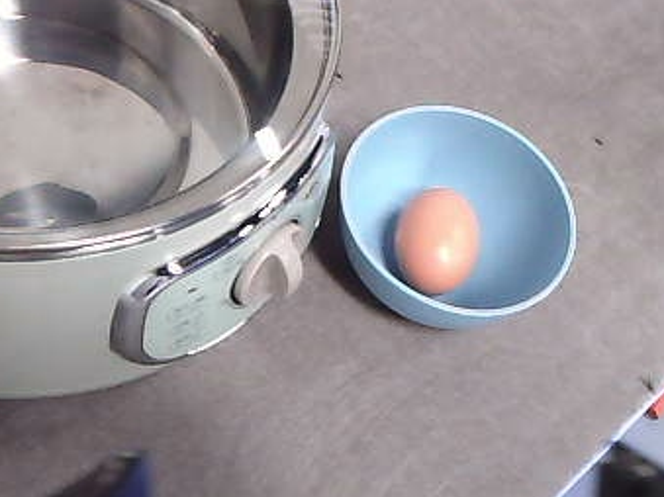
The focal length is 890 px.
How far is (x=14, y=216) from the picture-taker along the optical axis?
1.317ft

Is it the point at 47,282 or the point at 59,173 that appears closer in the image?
the point at 47,282

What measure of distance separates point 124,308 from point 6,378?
6.7cm

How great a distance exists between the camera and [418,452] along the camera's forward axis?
1.359ft

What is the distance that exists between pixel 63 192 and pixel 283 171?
0.138 meters

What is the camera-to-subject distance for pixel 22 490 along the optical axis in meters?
0.373

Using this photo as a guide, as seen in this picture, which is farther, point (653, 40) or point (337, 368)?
point (653, 40)

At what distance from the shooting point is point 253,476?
39.4cm

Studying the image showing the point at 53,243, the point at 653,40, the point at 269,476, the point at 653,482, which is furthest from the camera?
the point at 653,40

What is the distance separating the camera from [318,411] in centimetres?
41.5

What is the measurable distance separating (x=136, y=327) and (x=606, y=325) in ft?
0.872

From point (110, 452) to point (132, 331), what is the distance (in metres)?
0.091

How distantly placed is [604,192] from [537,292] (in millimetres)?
144

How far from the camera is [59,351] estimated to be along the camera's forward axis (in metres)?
0.326

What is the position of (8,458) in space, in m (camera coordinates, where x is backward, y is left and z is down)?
(-0.379, 0.136, 0.089)

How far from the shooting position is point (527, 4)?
1.929 feet

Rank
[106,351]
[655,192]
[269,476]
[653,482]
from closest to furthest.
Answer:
1. [653,482]
2. [106,351]
3. [269,476]
4. [655,192]

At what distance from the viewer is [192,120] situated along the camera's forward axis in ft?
1.416

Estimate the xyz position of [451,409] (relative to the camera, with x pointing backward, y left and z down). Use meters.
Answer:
(-0.429, -0.058, 0.079)

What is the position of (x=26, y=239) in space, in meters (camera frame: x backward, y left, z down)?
(-0.277, 0.093, -0.002)

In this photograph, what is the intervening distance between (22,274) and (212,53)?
0.181m

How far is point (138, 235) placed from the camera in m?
0.288
